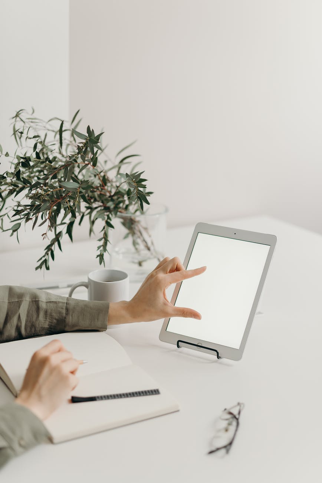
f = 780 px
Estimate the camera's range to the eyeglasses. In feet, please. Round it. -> Approximately 4 ft.
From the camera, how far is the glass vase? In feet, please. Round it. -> Approximately 6 ft.
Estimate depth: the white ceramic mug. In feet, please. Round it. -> Approximately 5 ft.
